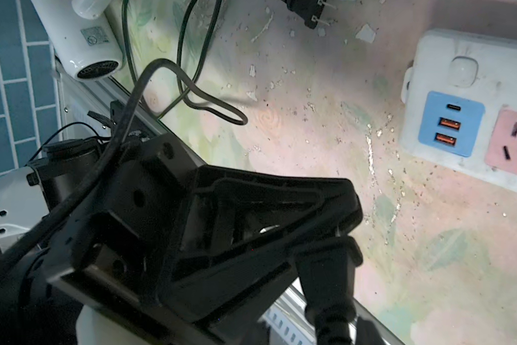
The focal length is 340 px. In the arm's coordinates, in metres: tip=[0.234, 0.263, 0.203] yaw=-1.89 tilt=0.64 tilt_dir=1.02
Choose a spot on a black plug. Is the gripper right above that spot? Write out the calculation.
Black plug: at (329, 273)
Going straight down, the gripper lands at: (340, 288)
Offset right in the image ≈ -0.007 m
Offset up in the image ≈ 0.001 m
Image right, in the arm's axes = (cos(yaw), sin(yaw)) = (cos(-1.89), sin(-1.89)) = (-0.314, -0.949)
Image up, in the arm's axes = (-sin(yaw), cos(yaw)) = (0.949, -0.314)
Move = offset right × image right + offset up × image up = -0.007 × (-0.314, -0.949) + 0.001 × (0.949, -0.314) = (0.003, 0.006) m
Target = tip + move = (0.234, 0.263) + (0.003, 0.006) = (0.237, 0.269) m
Distance to move = √(0.003² + 0.006²) = 0.007 m
Lined up (within 0.02 m)? 0.007 < 0.02, so yes
